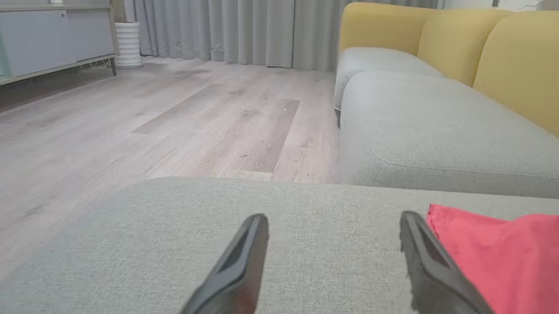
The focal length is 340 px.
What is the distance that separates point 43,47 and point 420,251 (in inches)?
105.76

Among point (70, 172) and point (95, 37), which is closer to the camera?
point (70, 172)

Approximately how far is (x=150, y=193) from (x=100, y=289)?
0.186 metres

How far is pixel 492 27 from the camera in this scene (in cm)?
149.6

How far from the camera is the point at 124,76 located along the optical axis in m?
3.000

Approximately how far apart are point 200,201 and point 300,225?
0.138 metres

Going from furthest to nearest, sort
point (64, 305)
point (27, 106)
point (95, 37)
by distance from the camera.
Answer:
1. point (95, 37)
2. point (27, 106)
3. point (64, 305)

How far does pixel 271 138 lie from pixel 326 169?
42.9 centimetres

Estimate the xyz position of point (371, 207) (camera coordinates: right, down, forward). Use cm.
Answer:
(11.6, 6.3, 41.5)

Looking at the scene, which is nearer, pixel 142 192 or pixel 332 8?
pixel 142 192

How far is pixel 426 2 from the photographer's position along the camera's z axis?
342.8 cm

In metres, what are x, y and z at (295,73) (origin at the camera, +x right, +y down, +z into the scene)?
(0.176, -0.840, 3.562)

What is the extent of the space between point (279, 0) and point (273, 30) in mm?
292

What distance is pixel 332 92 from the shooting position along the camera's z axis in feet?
9.172

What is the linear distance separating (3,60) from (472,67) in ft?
7.912

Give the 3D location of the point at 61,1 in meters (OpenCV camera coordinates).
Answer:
(-1.603, -1.147, 2.847)

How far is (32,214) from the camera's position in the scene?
1094 mm

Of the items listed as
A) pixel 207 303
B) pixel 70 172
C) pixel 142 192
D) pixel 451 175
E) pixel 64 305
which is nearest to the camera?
pixel 207 303

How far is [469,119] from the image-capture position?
84.9 cm

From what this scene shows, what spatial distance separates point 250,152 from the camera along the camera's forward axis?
62.03 inches

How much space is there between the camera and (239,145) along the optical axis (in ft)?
5.418

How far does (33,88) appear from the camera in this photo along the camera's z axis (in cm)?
253.7

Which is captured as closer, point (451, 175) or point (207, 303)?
point (207, 303)
